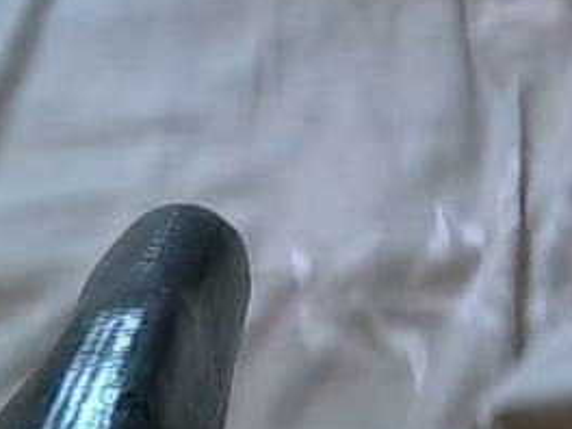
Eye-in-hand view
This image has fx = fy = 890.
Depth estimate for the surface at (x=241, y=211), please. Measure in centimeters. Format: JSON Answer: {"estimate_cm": 47.2}
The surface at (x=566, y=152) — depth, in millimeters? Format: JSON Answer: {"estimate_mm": 482}
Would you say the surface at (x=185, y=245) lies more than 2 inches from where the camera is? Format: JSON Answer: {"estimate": true}
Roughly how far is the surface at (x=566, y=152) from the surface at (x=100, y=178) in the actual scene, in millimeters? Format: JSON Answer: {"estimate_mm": 258}
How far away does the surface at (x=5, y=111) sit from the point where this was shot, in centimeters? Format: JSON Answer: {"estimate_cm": 52.7}
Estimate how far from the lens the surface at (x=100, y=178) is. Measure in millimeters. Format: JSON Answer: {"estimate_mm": 492}
